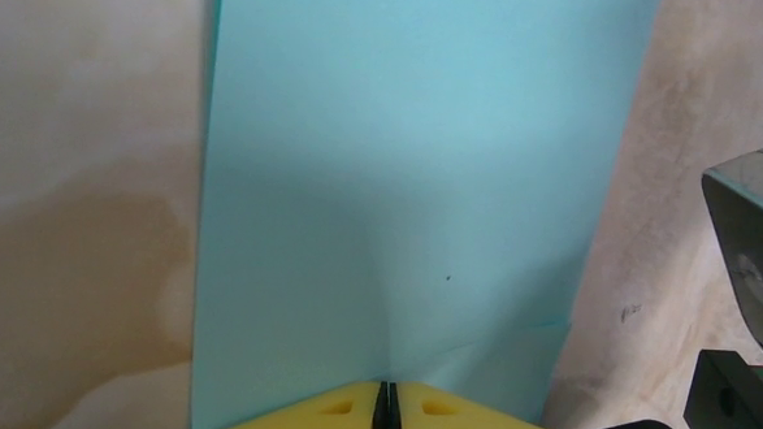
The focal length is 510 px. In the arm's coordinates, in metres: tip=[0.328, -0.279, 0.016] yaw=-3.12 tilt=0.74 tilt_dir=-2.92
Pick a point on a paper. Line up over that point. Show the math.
Paper: pixel (426, 64)
Where the gripper would land: (380, 400)
Gap right in the image ≈ 0.008 m
Gap up in the image ≈ 0.060 m
Image right, in the arm's axes = (cos(yaw), sin(yaw)) = (cos(-3.12), sin(-3.12)) = (-1.000, -0.022)
Image up, in the arm's axes = (-sin(yaw), cos(yaw)) = (0.022, -1.000)
Move = gap right * image right + gap up * image up = 0.008 * (-1.000, -0.022) + 0.060 * (0.022, -1.000) = (-0.007, -0.060) m
Goal = tip + move = (0.328, -0.279) + (-0.007, -0.060) = (0.321, -0.339) m
Distance to move = sqrt((-0.007)^2 + (-0.060)^2) = 0.060 m
Lined up to begin with (within 0.02 m)? 0.060 >= 0.02, so no
